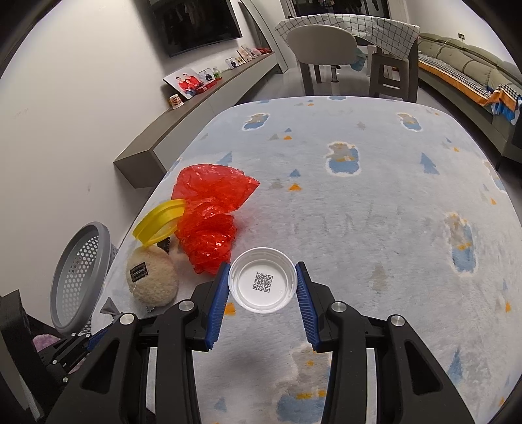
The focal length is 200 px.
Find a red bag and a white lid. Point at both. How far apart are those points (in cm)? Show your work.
Red bag: at (212, 190), depth ≈ 20.7 cm
White lid: at (261, 276), depth ≈ 12.3 cm
Difference in the image plane ≈ 8.5 cm
Depth difference = 20.7 - 12.3 = 8.4 cm
Total distance = √(difference in the image plane² + depth difference²) = √(8.5² + 8.4²) = 12.0 cm
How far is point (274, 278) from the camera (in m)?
0.121
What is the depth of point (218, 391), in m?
0.137
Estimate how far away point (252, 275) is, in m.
0.123
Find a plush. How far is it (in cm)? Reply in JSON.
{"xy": [151, 276], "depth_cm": 18.3}
